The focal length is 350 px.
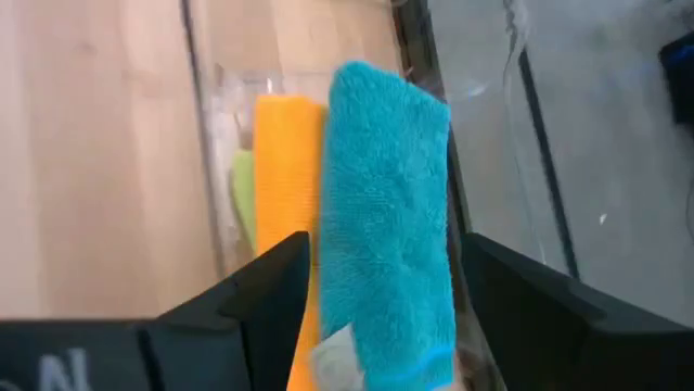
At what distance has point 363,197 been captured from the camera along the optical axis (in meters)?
0.159

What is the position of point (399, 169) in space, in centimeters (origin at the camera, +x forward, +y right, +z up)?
(17.0, 2.5, 1.3)

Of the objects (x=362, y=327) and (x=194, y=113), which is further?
(x=194, y=113)

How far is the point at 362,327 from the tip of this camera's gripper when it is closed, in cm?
5.6

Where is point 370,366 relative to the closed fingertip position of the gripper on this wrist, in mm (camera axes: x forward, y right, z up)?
(40, -1, -54)

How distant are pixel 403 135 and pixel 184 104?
13.0 cm

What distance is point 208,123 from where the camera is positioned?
0.688 feet

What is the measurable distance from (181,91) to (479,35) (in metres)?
0.253

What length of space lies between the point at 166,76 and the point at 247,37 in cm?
5.8

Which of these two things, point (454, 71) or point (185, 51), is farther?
point (454, 71)

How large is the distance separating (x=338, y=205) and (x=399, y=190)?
0.104 feet

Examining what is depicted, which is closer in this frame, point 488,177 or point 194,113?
point 194,113

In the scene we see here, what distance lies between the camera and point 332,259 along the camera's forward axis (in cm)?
15.3

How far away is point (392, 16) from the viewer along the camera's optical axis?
0.276 meters

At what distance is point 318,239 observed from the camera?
6.30 inches

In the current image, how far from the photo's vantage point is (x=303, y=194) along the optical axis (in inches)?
6.42

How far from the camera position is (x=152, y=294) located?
0.609ft

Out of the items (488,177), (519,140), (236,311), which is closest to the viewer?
(236,311)

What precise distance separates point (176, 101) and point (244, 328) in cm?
18.3

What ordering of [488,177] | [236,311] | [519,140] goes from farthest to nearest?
[519,140] → [488,177] → [236,311]

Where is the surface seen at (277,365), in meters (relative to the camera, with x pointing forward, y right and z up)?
(0.083, -0.017, -0.040)

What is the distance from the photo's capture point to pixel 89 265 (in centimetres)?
17.7

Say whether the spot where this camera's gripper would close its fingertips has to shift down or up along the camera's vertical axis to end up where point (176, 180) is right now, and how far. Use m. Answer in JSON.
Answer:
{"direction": "up", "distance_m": 0.028}

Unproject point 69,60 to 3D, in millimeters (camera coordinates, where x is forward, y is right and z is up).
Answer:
(186, -149, 73)

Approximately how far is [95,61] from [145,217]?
90mm

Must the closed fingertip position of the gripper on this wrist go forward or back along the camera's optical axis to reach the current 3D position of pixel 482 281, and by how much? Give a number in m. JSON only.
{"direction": "back", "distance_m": 0.024}

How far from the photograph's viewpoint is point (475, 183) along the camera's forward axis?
28.4cm
